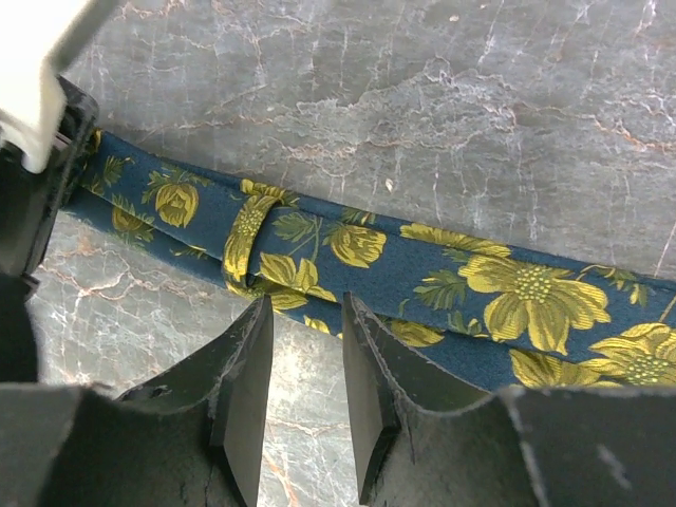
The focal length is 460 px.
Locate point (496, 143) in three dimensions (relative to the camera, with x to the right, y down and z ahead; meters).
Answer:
(0.064, -0.045, 0.189)

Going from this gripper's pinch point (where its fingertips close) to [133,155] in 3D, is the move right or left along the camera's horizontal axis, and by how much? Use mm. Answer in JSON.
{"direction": "left", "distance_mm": 97}

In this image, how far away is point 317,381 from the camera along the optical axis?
0.211 metres

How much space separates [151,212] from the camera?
0.733 ft

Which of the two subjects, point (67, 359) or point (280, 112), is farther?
point (67, 359)

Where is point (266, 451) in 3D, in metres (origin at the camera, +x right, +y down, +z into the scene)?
(-0.035, 0.096, 0.218)

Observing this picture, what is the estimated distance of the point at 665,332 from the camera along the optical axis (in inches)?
6.41

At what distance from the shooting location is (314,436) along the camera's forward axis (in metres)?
0.211

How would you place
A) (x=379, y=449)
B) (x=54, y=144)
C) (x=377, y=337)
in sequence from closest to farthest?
(x=379, y=449) < (x=377, y=337) < (x=54, y=144)

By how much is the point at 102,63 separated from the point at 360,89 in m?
0.159

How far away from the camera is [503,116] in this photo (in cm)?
18.8

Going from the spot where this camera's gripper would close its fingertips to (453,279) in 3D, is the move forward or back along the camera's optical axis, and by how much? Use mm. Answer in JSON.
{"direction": "forward", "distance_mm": 34}

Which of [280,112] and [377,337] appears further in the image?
[280,112]

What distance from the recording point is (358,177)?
0.678 feet

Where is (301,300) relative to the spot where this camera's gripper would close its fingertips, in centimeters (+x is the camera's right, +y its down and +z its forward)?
(-0.6, 0.4, 5.7)

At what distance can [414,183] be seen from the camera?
0.652 feet

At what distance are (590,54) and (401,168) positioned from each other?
8.2 cm

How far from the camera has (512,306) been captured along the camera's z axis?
0.578 feet

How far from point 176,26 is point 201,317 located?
15.6cm

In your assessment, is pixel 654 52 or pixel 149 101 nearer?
pixel 654 52

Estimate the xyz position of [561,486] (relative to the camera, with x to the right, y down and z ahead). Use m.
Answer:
(0.015, 0.015, 0.030)

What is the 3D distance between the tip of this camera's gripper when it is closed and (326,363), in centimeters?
6.9

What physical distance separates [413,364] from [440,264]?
0.100 meters

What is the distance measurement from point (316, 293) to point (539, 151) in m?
0.106

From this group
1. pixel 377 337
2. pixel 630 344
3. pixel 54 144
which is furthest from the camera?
pixel 630 344

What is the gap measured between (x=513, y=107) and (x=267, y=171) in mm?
112

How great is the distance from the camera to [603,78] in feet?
0.583
